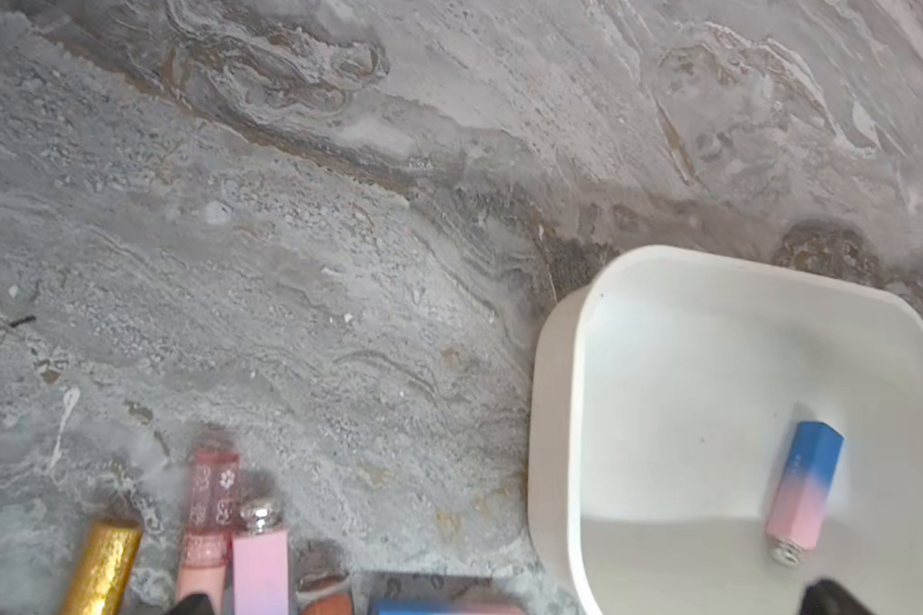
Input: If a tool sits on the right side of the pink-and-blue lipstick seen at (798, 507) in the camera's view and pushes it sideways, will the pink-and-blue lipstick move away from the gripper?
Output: No
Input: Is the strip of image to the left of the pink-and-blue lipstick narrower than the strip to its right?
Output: No
